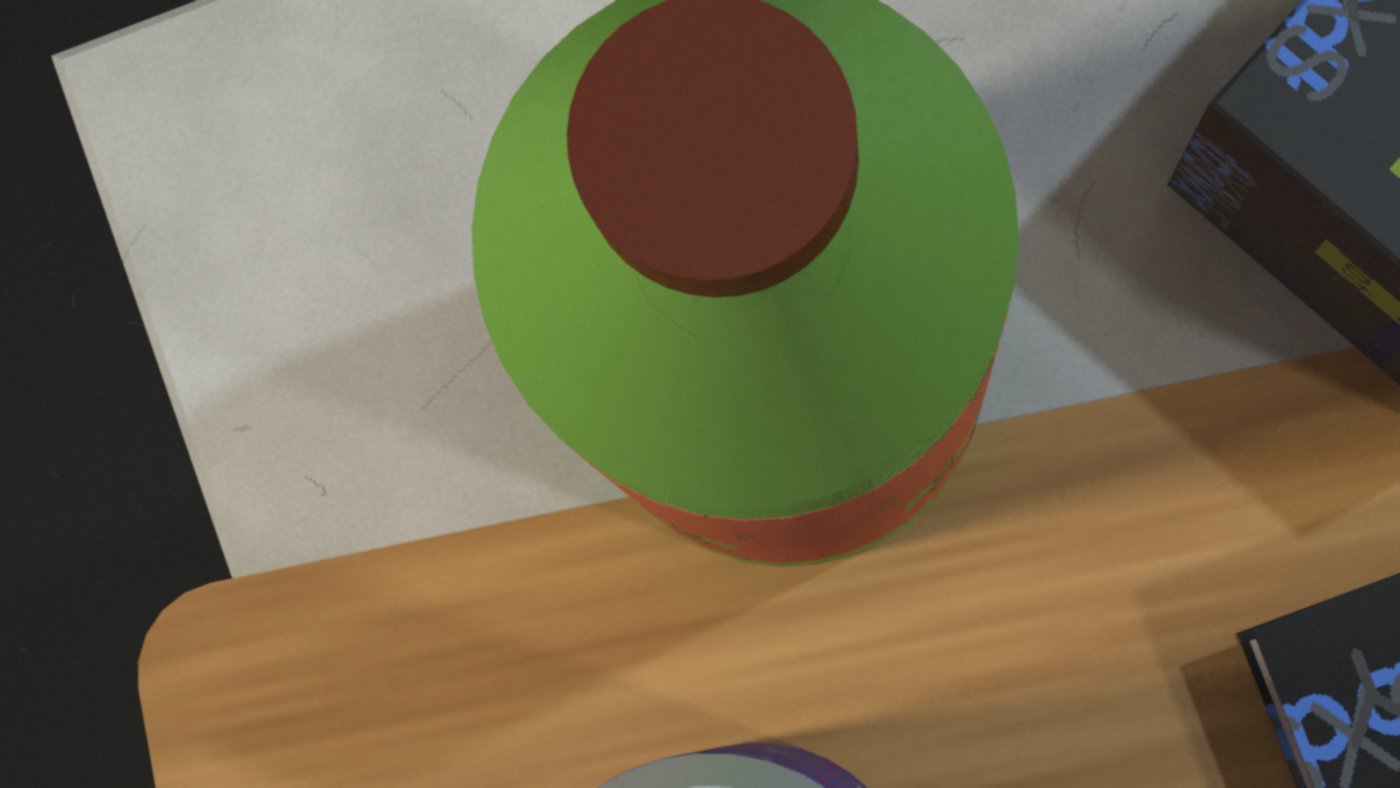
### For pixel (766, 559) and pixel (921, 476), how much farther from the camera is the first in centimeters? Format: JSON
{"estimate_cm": 6.6}

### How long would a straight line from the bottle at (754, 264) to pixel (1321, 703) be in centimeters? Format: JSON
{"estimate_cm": 20.7}

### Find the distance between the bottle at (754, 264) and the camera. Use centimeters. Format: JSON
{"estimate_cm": 29.7}

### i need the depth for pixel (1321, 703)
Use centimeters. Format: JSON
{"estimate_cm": 47.0}

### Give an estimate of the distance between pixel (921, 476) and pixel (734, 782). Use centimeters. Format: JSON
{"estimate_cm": 6.5}

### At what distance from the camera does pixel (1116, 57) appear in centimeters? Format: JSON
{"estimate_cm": 50.8}

